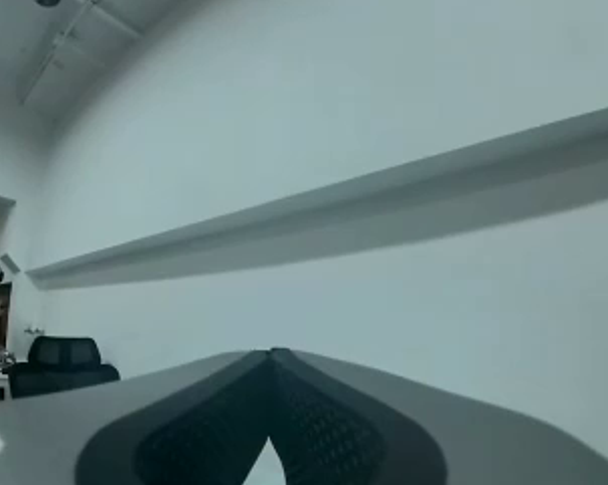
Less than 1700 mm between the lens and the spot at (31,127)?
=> No.
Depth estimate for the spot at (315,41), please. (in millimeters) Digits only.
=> 886
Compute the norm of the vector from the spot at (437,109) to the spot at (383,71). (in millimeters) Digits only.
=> 200
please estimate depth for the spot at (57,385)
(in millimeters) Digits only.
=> 1155
